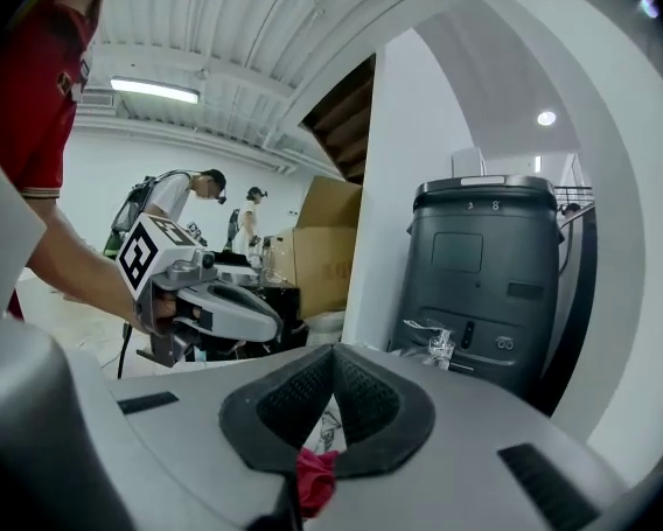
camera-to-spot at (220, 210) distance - 9.0 ft
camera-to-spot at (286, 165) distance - 9.6 ft
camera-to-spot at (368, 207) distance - 2.6 ft
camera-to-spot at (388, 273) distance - 2.8 ft
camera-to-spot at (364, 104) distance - 4.8 ft
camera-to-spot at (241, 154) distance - 8.7 ft
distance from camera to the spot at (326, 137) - 7.0 ft
